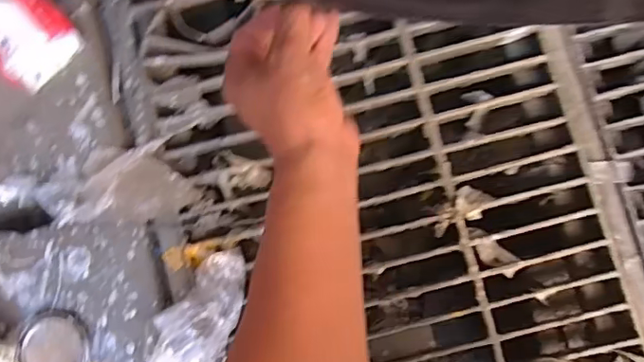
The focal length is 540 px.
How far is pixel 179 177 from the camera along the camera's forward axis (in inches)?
27.78

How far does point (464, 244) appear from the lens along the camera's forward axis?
0.707 meters

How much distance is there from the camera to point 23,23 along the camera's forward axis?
2.269 feet

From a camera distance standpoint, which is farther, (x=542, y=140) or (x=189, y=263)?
(x=542, y=140)

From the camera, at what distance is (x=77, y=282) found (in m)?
0.687

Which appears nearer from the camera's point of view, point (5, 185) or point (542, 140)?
point (5, 185)

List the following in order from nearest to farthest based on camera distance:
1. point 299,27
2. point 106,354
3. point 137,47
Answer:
point 299,27
point 106,354
point 137,47

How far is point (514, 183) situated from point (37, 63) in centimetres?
64.9

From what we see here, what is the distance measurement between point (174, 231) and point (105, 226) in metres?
0.090

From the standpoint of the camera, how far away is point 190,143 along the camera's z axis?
74.5 centimetres

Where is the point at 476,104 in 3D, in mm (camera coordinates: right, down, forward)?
(198, -97, 745)

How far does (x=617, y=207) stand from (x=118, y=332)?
2.156 feet

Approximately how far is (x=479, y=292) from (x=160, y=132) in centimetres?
45.9

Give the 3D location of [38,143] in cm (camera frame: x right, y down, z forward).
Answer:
(-39.8, -5.2, 73.4)

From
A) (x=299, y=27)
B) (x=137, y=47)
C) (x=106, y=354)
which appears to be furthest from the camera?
(x=137, y=47)

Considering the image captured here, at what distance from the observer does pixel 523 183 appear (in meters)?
0.743

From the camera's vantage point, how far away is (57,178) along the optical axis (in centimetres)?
71.1

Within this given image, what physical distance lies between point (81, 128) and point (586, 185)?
0.669 meters

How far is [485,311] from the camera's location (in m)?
0.690

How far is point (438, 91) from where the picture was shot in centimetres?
74.8

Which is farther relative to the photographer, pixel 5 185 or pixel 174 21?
pixel 174 21

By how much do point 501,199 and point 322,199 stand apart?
0.444 m

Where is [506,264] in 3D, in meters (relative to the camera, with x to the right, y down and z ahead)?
(0.231, 0.109, 0.711)
